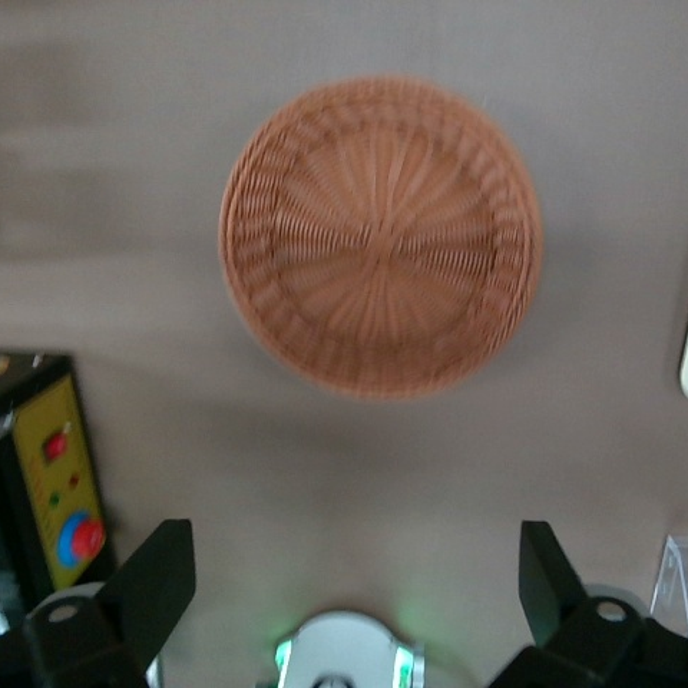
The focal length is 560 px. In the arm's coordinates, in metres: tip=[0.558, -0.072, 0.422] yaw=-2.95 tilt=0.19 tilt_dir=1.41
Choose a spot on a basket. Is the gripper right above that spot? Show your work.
Basket: at (380, 235)
Going straight down, the gripper lands at: (413, 266)
Error right in the image ≈ -0.032 m
Error up in the image ≈ 0.030 m
Image right, in the arm's axes = (cos(yaw), sin(yaw)) = (cos(-2.95), sin(-2.95)) = (-0.982, -0.190)
Image up, in the arm's axes = (-sin(yaw), cos(yaw)) = (0.190, -0.982)
Move = error right × image right + error up × image up = -0.032 × (-0.982, -0.190) + 0.030 × (0.190, -0.982) = (0.037, -0.023) m
New position = tip + move = (0.558, -0.072) + (0.037, -0.023) = (0.595, -0.095) m
Length of the move = √(0.037² + (-0.023)²) = 0.044 m
Lined up (within 0.02 m)? 0.044 ≥ 0.02, so no
